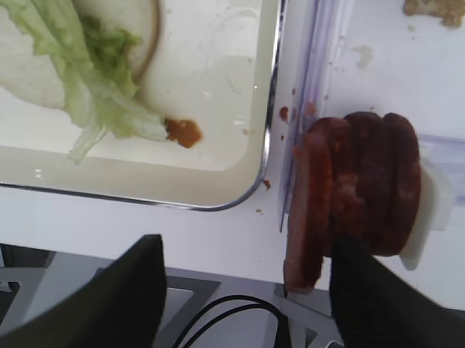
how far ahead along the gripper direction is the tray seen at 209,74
3.3 in
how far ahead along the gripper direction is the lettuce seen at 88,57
1.8 in
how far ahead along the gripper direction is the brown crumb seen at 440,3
2.9 in
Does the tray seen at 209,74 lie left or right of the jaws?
left
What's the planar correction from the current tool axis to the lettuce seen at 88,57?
left: 2.3 in and up: 2.3 in
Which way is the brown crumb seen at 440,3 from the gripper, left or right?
right
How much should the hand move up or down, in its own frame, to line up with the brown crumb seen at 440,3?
up: 3.1 in
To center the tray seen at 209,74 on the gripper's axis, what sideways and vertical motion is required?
left: 0.7 in and up: 1.8 in
